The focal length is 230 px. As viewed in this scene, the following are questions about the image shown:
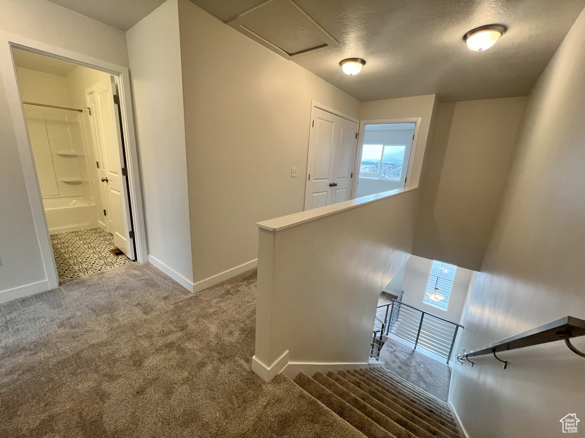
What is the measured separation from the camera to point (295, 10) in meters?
1.72

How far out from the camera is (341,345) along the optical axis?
89.7 inches

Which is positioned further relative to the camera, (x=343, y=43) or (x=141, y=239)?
(x=141, y=239)

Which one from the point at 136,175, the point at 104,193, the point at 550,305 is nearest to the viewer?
the point at 550,305

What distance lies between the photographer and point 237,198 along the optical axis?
7.81ft

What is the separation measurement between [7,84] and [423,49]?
3.45 metres

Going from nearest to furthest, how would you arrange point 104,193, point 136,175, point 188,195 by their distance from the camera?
point 188,195
point 136,175
point 104,193

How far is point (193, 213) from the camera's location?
2043 millimetres

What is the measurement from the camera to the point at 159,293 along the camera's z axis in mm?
2164

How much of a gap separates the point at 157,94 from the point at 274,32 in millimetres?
1163

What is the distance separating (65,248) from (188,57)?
2996 mm

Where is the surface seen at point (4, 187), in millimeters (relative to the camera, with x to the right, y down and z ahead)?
(-2218, -244, 1778)

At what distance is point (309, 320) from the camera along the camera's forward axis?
1.65 meters

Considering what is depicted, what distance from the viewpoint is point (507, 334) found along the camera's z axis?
1712mm

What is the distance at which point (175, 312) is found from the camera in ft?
6.32

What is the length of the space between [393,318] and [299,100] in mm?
6172

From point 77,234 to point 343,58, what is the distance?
4478mm

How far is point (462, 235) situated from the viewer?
13.2 feet

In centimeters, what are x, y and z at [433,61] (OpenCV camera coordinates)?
(147, -165, 241)

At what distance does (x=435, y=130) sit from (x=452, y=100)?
1.57 feet

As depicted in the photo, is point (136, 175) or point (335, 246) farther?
point (136, 175)

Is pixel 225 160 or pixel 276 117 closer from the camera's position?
pixel 225 160

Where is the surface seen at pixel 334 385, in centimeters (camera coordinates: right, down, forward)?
(32, 125, 174)
